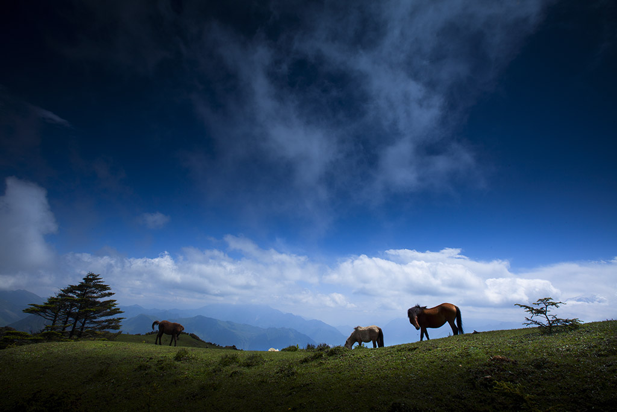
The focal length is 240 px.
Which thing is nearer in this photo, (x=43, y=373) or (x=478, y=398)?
(x=478, y=398)

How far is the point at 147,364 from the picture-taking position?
1508 cm

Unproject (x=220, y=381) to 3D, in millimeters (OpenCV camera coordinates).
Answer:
(-4484, 8906, 12117)

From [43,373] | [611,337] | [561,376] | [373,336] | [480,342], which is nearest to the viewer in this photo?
[561,376]

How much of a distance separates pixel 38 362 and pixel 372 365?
2178 centimetres

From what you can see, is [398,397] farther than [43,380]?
No

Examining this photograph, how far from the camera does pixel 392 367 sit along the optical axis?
33.4 ft

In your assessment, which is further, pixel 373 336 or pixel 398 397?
pixel 373 336

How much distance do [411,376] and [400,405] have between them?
2.03 meters

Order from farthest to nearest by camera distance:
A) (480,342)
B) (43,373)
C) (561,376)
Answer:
(43,373), (480,342), (561,376)

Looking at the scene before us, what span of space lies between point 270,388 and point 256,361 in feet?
16.5

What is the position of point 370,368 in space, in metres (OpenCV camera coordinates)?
(2.77, 7.20, 10.60)

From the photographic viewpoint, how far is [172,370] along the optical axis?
14.2 metres

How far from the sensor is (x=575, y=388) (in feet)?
20.9

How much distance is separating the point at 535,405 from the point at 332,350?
1088 cm

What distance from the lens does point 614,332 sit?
9766mm

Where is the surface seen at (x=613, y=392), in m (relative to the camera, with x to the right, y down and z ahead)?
(7.55, 4.60, 5.90)

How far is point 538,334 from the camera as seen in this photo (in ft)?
41.1

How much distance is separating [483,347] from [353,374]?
19.7ft

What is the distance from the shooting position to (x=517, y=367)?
315 inches

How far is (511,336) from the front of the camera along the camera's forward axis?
1291 centimetres

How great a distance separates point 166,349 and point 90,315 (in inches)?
975

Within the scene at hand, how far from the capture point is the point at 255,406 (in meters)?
9.23
